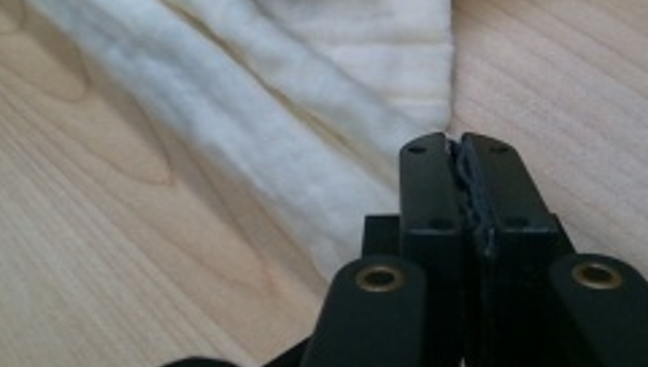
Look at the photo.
From the lens, the surface at (49,260) is about 15.5 centimeters away.
The camera is separated from the surface at (533,281) by 7.2 centimeters.
Seen from the camera, the surface at (184,203) lies at a depth of 15.2 centimeters.
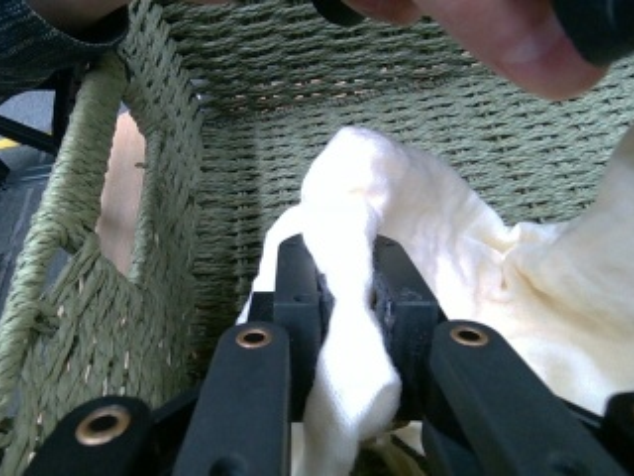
From the lens, the surface at (199,44) is about 24.9 centimeters away.
The camera is separated from the surface at (539,183) by 24.1 centimeters.
Seen from the camera, the surface at (317,24) lies at a depth of 25.1 centimeters.
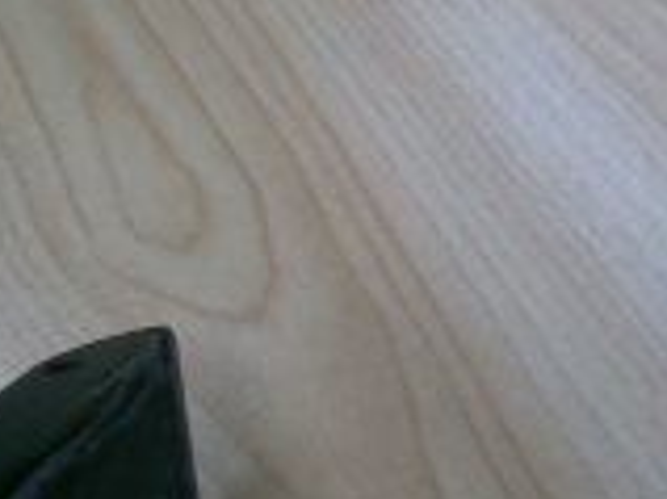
From the lens, the surface at (245,316) is about 11.1 centimeters away.
The camera is separated from the surface at (417,434) by 9.9 centimeters.
Seen from the camera, the surface at (316,157) lies at a depth of 12.0 centimeters.
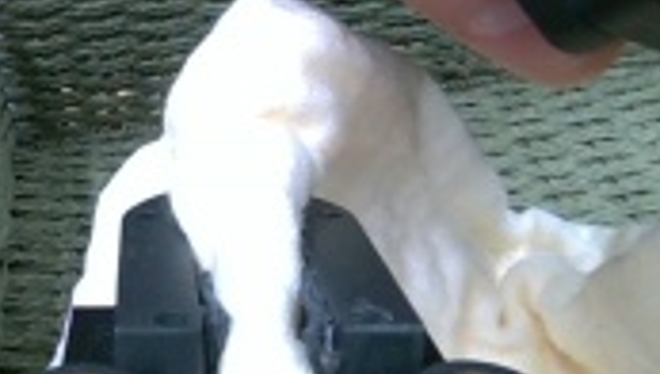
From the lens, the surface at (62,207) is about 34.8 centimeters away.
The camera is separated from the surface at (70,207) by 34.8 centimeters.
Seen from the camera, the surface at (520,47) lies at a depth of 11.0 centimeters.
